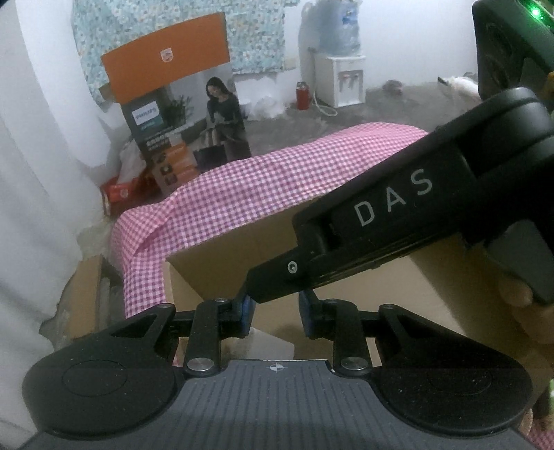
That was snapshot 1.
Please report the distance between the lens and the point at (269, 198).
about 34.5cm

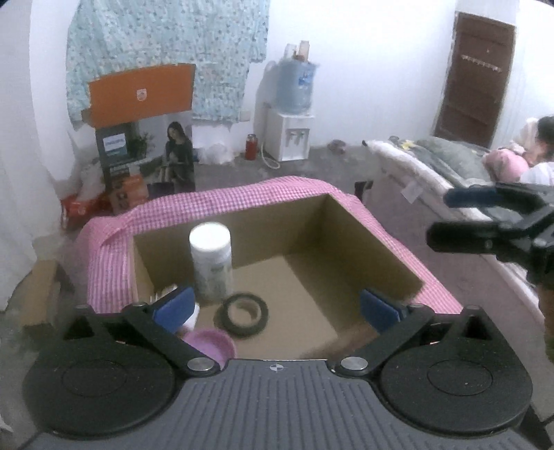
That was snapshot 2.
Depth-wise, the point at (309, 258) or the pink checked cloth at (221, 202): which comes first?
the point at (309, 258)

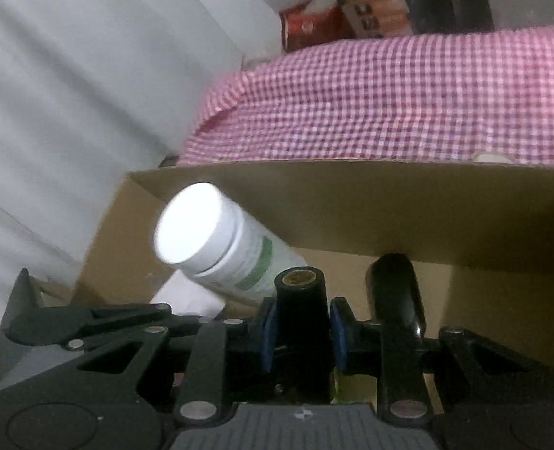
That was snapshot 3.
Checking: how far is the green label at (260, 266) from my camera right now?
about 22.1cm

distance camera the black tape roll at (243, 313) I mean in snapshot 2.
about 32.6cm

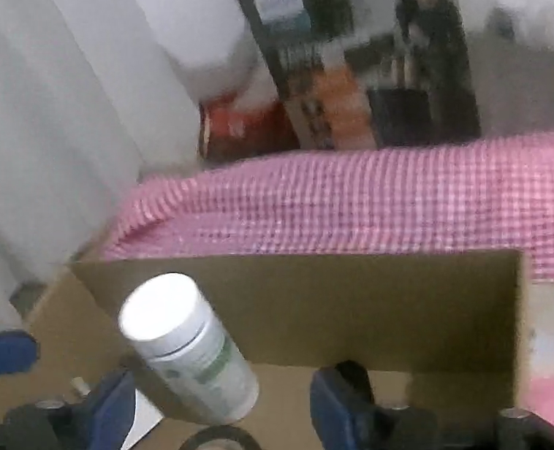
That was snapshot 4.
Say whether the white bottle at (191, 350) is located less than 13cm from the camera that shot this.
no

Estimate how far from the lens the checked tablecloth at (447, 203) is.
about 40.9cm

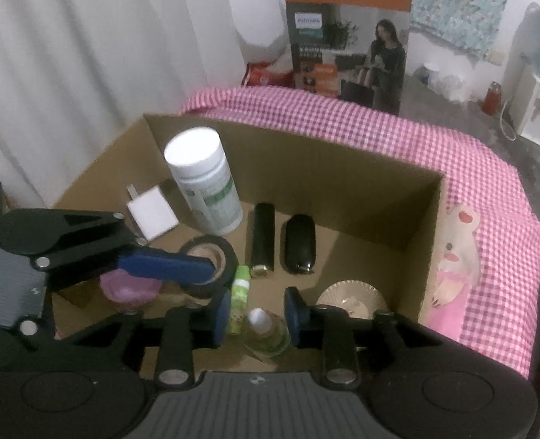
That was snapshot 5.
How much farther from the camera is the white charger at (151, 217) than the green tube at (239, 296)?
about 4.1cm

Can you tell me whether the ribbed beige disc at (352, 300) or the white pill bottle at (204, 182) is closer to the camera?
the ribbed beige disc

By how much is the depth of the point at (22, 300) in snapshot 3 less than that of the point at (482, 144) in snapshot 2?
127.3cm

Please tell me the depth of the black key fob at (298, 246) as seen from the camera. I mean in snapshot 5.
about 27.1cm

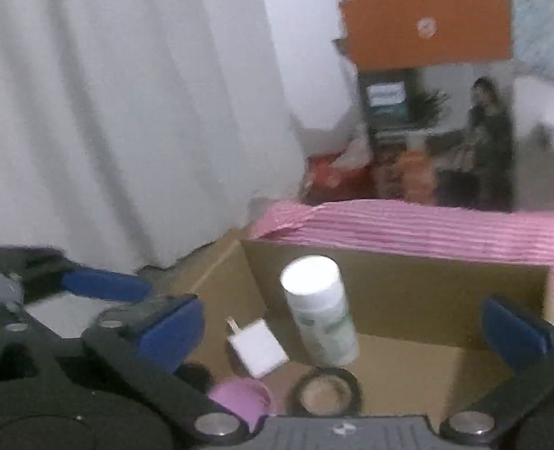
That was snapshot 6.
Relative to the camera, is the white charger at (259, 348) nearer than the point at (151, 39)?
yes

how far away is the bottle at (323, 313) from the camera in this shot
about 35.4cm

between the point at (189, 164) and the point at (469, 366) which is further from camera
the point at (189, 164)

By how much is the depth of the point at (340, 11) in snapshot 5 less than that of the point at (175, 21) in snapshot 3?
33.3cm

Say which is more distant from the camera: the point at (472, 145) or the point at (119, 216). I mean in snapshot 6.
the point at (119, 216)

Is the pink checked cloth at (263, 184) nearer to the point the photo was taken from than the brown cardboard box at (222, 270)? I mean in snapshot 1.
no

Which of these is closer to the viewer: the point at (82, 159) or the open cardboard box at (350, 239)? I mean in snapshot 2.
the open cardboard box at (350, 239)

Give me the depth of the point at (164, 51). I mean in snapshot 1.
about 62.3cm

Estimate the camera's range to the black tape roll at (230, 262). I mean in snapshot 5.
about 26.7cm

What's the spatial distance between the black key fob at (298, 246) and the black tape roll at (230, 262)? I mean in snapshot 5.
about 6.6cm

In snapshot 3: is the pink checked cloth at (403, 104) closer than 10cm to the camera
no

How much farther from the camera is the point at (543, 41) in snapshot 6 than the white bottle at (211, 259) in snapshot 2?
96.8cm

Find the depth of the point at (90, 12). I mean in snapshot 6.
about 104.0cm

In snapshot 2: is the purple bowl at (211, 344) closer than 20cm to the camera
no

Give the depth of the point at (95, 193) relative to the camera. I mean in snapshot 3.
about 104.8cm

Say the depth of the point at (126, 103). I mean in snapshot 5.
about 104.1cm

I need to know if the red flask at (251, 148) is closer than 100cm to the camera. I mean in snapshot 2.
no

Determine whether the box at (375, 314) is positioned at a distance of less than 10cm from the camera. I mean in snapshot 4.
no

